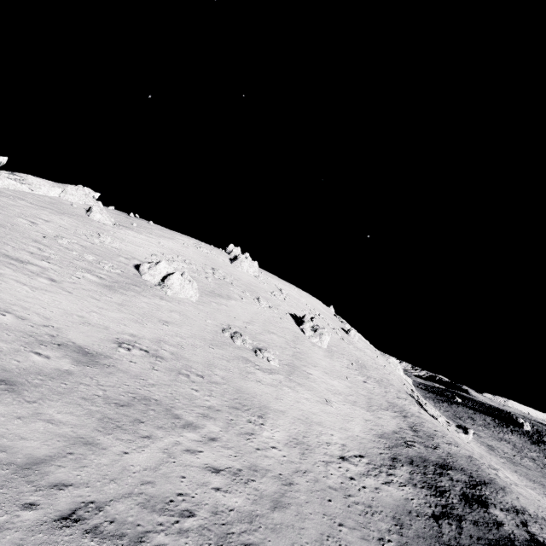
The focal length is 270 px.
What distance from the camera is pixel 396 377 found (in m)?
58.5

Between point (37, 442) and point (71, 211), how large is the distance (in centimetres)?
4108

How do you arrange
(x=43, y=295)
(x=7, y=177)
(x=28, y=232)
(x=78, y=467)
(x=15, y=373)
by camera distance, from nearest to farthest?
(x=78, y=467) < (x=15, y=373) < (x=43, y=295) < (x=28, y=232) < (x=7, y=177)

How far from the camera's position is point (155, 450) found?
452 inches

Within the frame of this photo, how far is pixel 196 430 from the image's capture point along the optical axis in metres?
13.9

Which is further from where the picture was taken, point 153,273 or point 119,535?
point 153,273

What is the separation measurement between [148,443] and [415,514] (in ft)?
50.7

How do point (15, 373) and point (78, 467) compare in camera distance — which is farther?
point (15, 373)

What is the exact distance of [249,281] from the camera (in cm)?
5394

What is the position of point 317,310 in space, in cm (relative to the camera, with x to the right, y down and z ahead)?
(1174, 973, 7156)

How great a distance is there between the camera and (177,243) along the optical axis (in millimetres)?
50625

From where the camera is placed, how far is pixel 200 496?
34.1 ft

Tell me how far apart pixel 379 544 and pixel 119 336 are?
1800 centimetres

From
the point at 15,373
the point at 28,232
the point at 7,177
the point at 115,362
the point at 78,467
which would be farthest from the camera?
the point at 7,177

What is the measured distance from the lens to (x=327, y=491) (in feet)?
46.9

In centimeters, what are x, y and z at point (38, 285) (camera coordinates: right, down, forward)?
(-1639, 87, 1911)

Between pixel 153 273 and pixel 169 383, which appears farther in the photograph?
pixel 153 273

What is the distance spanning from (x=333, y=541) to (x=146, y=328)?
1714 cm

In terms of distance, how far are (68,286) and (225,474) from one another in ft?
59.7

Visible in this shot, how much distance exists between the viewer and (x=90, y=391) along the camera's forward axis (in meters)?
12.7

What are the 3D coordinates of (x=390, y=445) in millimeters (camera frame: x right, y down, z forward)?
(10205, 15029, 23750)

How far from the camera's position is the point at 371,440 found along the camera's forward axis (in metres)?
23.3

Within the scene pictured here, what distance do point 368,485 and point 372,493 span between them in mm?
721
